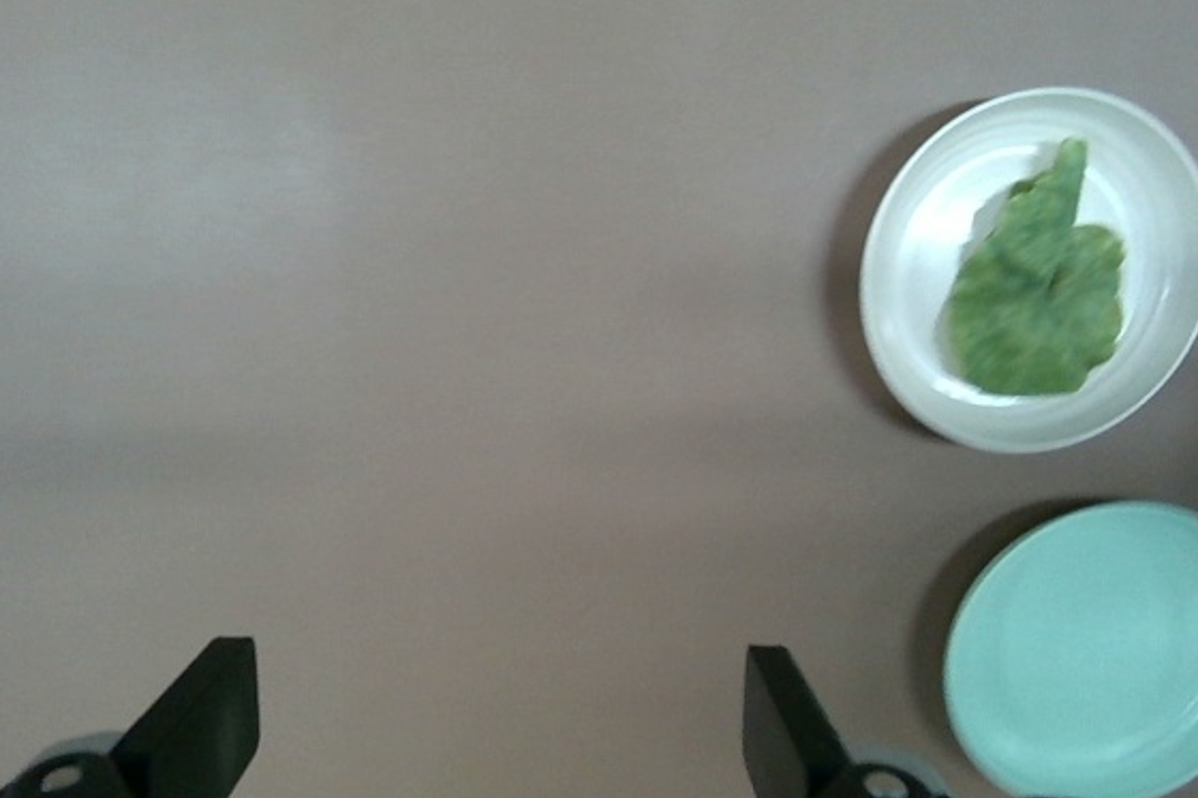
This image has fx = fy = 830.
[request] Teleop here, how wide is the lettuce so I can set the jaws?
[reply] approximately 9.1 cm
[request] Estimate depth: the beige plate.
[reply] approximately 46.7 cm
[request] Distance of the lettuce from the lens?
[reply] approximately 45.9 cm
